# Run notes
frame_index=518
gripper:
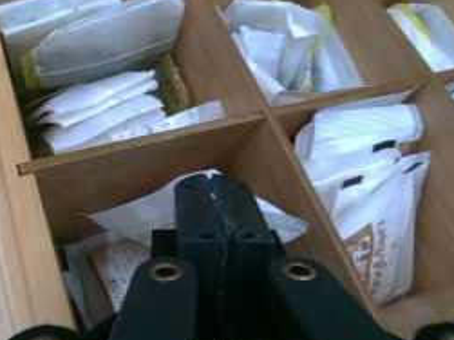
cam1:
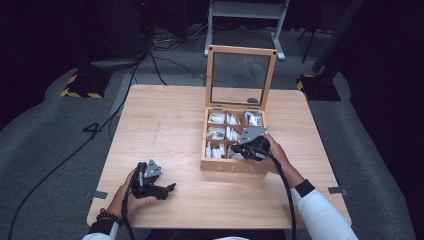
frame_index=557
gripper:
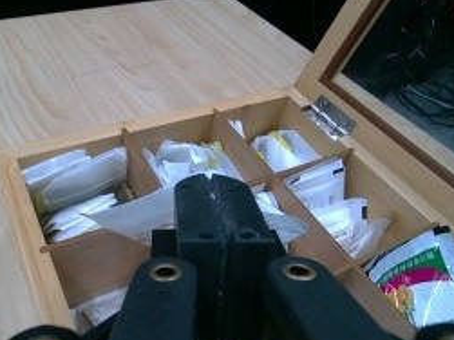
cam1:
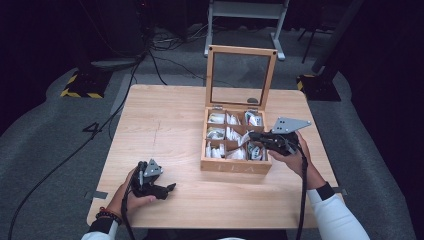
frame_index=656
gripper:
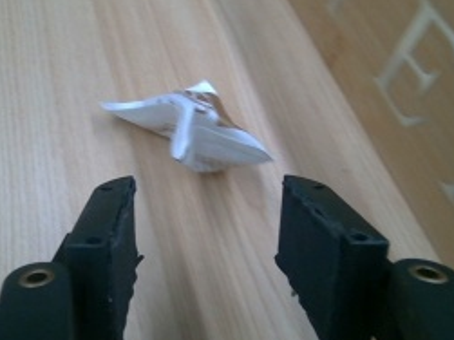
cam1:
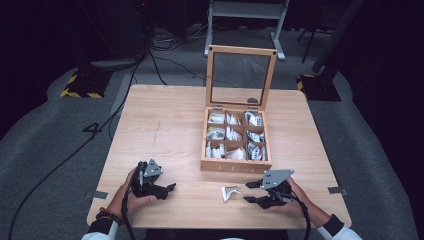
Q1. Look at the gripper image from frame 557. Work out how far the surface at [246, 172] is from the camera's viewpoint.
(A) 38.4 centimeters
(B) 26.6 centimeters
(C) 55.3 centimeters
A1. (B)

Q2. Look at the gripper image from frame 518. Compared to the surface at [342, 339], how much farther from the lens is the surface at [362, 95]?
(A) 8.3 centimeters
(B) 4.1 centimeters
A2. (A)

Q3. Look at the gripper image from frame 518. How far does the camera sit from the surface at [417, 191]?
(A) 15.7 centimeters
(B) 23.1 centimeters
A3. (A)

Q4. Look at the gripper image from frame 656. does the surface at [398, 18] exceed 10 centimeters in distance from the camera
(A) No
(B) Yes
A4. (B)

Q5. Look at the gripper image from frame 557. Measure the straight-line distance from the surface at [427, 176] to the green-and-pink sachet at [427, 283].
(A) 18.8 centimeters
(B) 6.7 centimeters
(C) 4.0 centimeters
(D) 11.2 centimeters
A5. (B)

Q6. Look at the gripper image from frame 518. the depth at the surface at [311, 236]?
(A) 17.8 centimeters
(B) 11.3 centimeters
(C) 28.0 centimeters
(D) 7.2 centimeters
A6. (B)

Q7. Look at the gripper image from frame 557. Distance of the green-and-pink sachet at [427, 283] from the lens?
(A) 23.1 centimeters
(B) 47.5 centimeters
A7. (A)

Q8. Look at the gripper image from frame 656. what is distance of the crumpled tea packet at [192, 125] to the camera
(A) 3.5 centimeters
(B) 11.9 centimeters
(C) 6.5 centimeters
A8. (B)

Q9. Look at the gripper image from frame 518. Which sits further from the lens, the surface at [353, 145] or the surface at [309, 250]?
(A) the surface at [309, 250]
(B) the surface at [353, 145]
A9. (B)

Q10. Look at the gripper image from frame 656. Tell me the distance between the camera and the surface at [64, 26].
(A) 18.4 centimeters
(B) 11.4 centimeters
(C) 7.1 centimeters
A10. (A)

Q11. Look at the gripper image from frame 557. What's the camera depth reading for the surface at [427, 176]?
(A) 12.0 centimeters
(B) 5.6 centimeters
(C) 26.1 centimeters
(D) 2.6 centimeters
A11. (C)

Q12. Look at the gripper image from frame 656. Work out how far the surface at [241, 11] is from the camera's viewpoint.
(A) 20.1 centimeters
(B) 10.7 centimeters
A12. (A)

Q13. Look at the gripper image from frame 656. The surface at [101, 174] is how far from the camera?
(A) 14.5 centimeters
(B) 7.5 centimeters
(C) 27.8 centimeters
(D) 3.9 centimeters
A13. (A)

